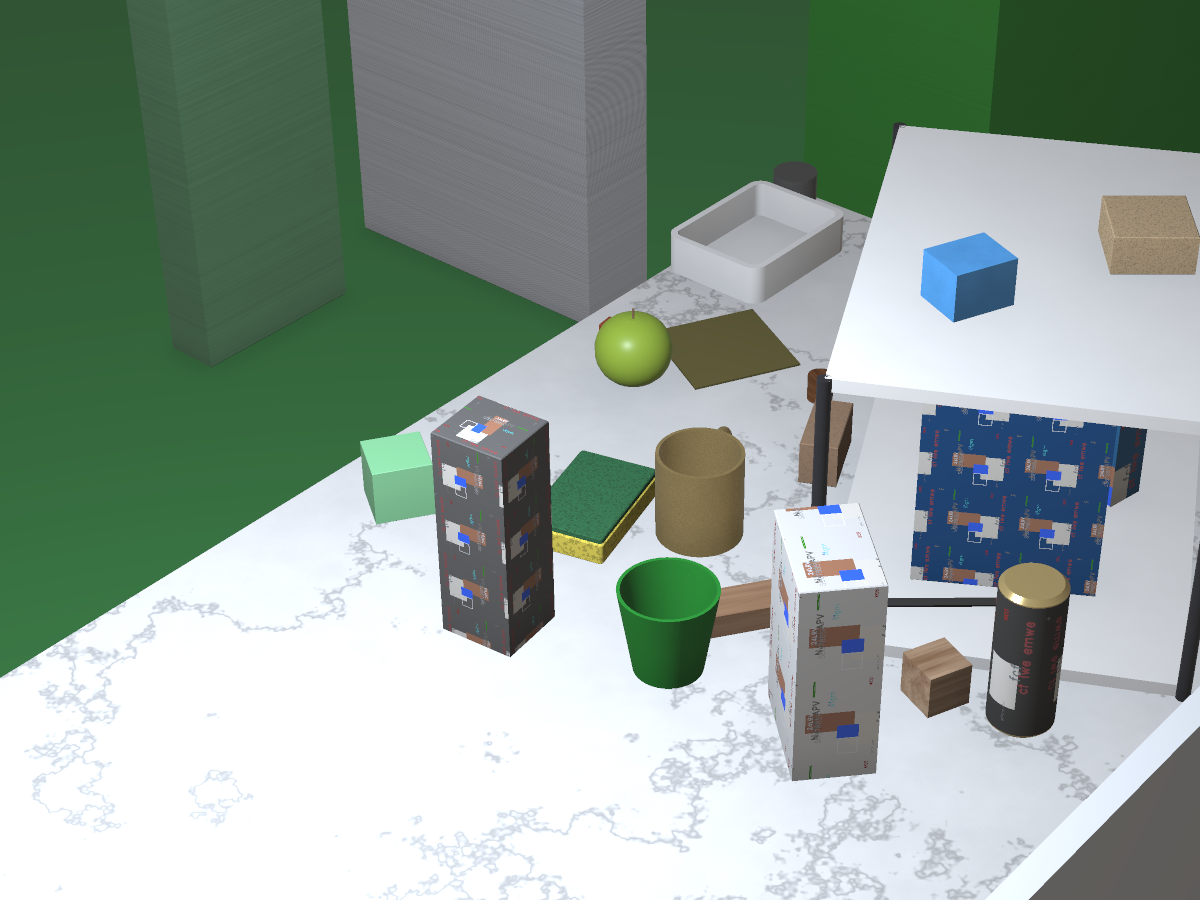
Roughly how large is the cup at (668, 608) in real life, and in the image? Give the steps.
Physical size ~ 10.4 cm
Opposite edges: (668, 557), (668, 688)
Size in pixels = 688 - 557 = 131 px
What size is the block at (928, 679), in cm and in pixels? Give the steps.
Physical size ~ 6.0 cm
Opposite edges: (901, 690), (971, 664)
Size in pixels = sqrt((971 - 901)**2 + (690 - 664)**2) = 75 px
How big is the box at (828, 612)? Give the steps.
Physical size ~ 20.5 cm
Opposite edges: (823, 777), (832, 505)
Size in pixels = sqrt((832 - 823)**2 + (777 - 505)**2) = 272 px
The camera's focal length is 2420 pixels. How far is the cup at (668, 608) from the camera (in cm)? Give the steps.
Distance = focal length * physical size / size in pixels = 2420 * 10.4 / 131 = 192.1 cm
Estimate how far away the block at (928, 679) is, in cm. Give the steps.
Distance = focal length * physical size / size in pixels = 2420 * 6.0 / 75 = 193.6 cm
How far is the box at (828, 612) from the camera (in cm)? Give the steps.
Distance = focal length * physical size / size in pixels = 2420 * 20.5 / 272 = 182.4 cm
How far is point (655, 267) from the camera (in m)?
3.669
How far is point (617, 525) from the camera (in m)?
2.044
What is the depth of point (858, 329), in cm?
185.1
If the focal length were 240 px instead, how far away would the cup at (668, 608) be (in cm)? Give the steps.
Distance = focal length * physical size / size in pixels = 240 * 10.4 / 131 = 19.1 cm
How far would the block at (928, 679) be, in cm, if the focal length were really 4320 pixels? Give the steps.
Distance = focal length * physical size / size in pixels = 4320 * 6.0 / 75 = 345.6 cm
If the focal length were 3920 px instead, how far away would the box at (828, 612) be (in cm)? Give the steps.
Distance = focal length * physical size / size in pixels = 3920 * 20.5 / 272 = 295.4 cm
